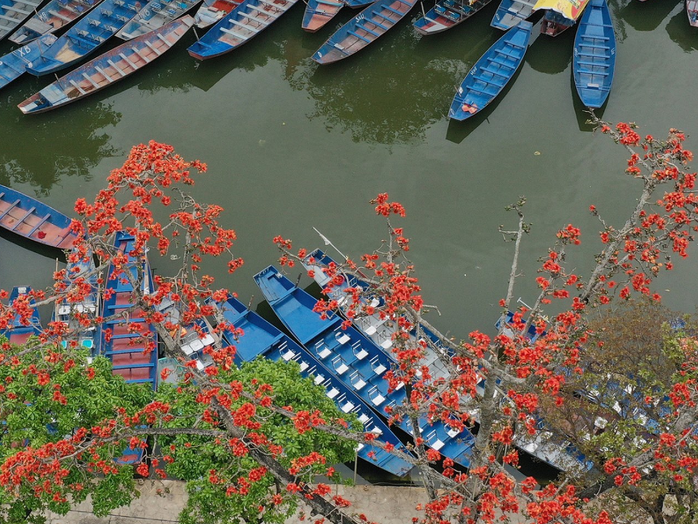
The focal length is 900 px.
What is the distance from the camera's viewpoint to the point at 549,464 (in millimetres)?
22237

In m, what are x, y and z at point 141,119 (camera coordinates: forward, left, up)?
(31.91, 7.21, 4.95)

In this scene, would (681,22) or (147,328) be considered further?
(681,22)

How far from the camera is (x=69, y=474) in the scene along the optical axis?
18131 millimetres

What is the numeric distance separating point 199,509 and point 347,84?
60.3 ft

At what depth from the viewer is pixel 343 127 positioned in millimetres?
31234

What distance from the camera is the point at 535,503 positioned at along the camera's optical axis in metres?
14.1

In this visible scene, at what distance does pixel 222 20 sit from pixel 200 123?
166 inches

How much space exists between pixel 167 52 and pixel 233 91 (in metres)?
2.93

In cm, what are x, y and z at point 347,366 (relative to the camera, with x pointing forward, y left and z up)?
(2410, 3, -280)

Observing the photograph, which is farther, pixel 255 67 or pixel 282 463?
pixel 255 67

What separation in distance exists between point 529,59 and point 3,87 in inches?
729

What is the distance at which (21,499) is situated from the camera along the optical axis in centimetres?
1796

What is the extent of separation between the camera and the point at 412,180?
29.5 meters

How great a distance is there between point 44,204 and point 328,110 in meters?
10.0

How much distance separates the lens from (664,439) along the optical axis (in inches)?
573

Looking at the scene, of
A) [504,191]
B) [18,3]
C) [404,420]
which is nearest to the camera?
[404,420]

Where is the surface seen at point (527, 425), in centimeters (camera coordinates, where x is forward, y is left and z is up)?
(1498, -302, -277)

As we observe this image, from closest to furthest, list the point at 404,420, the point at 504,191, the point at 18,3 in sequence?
the point at 404,420 → the point at 504,191 → the point at 18,3

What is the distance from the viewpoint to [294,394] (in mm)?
18891

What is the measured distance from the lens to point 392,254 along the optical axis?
54.5ft

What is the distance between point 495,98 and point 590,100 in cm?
321
